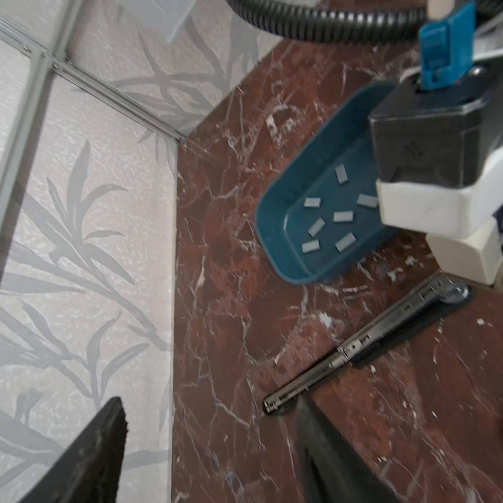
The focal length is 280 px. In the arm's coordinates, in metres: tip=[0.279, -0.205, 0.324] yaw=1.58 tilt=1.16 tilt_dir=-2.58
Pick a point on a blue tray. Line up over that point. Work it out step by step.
Blue tray: pixel (341, 143)
Spot straight below the gripper: (455, 394)
Error right in the picture ~ -0.035 m
Error up in the picture ~ 0.309 m
Picture right, in the arm's axes = (cos(yaw), sin(yaw)) = (cos(1.58), sin(1.58)) = (-0.009, 1.000)
Picture up, in the arm's axes = (-sin(yaw), cos(yaw)) = (-1.000, -0.009)
Move = error right * picture right + error up * picture up = -0.035 * (-0.009, 1.000) + 0.309 * (-1.000, -0.009) = (-0.309, -0.038) m
Target = tip + move = (0.279, -0.205) + (-0.309, -0.038) = (-0.030, -0.243) m
Distance to move = sqrt((-0.309)**2 + (-0.038)**2) = 0.311 m
Lined up before moving (within 0.02 m)? 0.311 >= 0.02, so no
